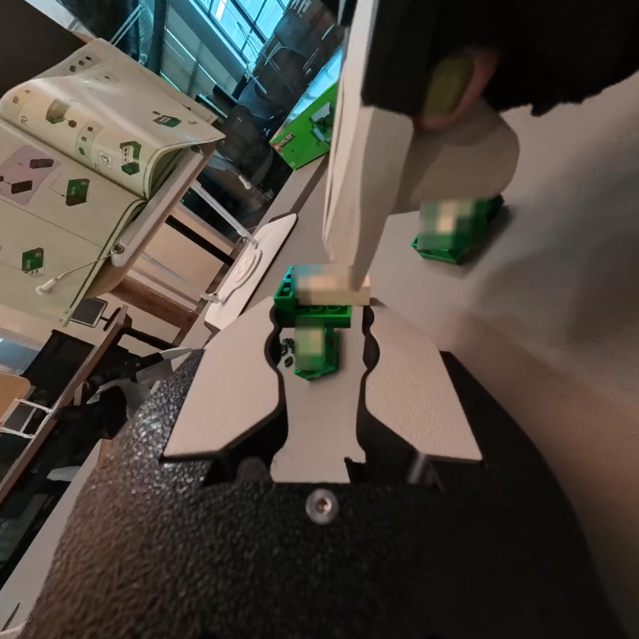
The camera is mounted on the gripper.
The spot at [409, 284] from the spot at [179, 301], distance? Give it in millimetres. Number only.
3794

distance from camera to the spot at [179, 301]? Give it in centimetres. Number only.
348.3

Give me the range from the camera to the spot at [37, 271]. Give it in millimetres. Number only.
306

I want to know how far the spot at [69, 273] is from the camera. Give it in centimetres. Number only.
31.4

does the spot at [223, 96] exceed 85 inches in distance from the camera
yep

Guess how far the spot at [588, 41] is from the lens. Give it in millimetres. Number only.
62

